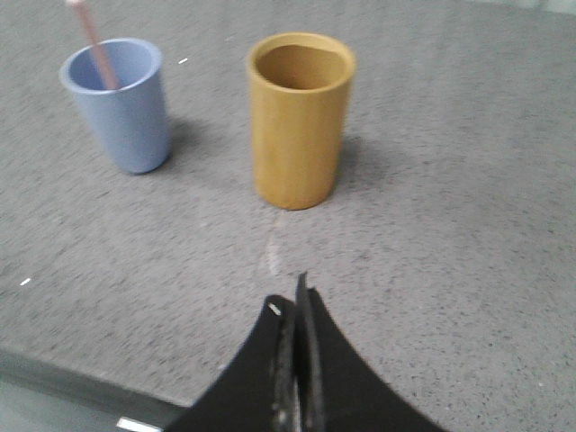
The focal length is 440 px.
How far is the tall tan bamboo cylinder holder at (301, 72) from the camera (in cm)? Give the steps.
Physical size: about 14.9 cm
Opposite edges: (301, 32), (301, 208)
Size in pixels = 208 - 32 = 176 px
Distance from the camera = focal length * physical size / size in pixels = 440 * 14.9 / 176 = 37.2 cm
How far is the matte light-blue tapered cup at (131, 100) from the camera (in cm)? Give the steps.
Physical size: about 7.3 cm
Opposite edges: (90, 126), (160, 82)
Size in pixels = sqrt((160 - 90)^2 + (126 - 82)^2) = 83 px
Distance from the camera = focal length * physical size / size in pixels = 440 * 7.3 / 83 = 38.7 cm
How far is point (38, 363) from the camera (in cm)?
32.2
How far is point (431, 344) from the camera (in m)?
0.329
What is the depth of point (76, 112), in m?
0.503
